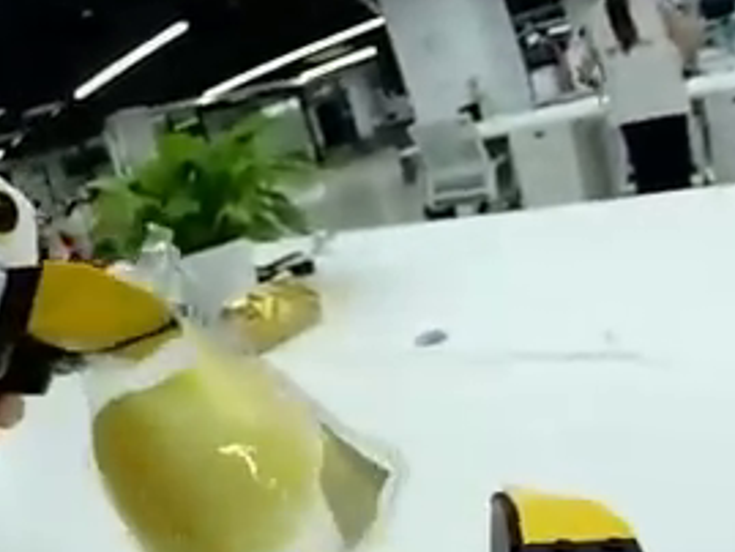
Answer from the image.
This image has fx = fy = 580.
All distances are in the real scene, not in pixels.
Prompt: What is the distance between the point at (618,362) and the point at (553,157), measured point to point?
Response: 275.7 centimetres.

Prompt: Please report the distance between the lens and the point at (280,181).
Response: 95.6 centimetres.

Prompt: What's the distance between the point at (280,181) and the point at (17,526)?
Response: 68.2 centimetres.

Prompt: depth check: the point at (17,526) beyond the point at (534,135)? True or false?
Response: False.

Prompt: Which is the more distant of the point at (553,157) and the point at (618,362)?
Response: The point at (553,157).

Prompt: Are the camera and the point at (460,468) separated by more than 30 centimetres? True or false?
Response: True.

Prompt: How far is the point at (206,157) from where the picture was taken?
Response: 87.6 centimetres.

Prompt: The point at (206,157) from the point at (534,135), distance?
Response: 254.9 centimetres.

